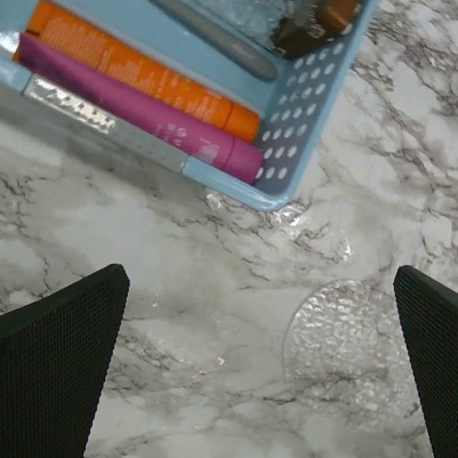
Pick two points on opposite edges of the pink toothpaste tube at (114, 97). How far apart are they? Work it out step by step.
Actual span ~ 14.8 cm
Edges: (19, 50), (258, 168)
Apparent span = sqrt((258 - 19)**2 + (168 - 50)**2) = 267 px
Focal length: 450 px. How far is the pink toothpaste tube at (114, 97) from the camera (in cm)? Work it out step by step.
Depth = focal length * actual span / apparent span = 450 * 14.8 / 267 = 24.9 cm
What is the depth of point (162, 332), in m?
0.317
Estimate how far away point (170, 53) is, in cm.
30.6
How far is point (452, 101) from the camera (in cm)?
43.0
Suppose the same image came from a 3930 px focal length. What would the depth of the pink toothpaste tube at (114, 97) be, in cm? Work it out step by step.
Depth = focal length * actual span / apparent span = 3930 * 14.8 / 267 = 217.8 cm
